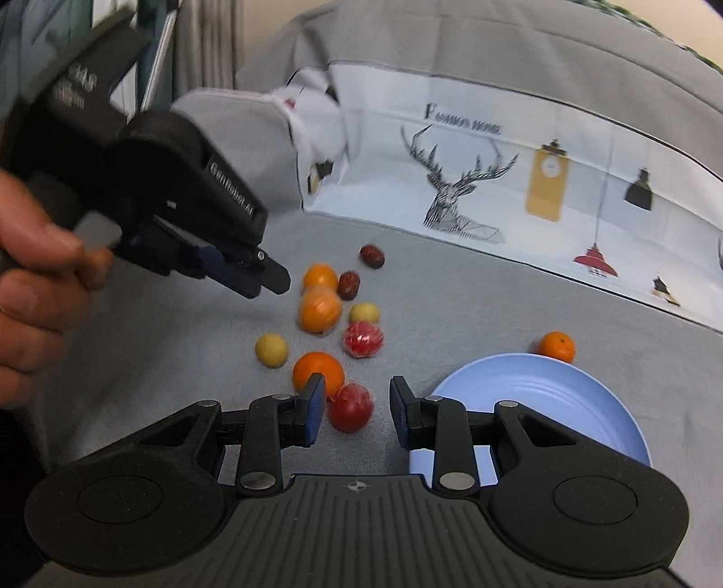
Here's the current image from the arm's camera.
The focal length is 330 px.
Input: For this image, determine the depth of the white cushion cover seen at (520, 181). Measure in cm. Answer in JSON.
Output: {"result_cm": 46.9}
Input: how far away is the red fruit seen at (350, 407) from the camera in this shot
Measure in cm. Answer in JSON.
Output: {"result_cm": 22.0}
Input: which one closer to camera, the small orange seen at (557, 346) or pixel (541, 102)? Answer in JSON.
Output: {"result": "small orange seen at (557, 346)"}
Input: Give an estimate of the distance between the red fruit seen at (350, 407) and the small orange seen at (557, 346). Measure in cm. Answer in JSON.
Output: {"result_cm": 19.5}
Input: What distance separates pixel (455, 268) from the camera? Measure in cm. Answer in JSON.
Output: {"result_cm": 39.4}
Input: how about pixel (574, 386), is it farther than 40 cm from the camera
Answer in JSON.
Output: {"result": false}
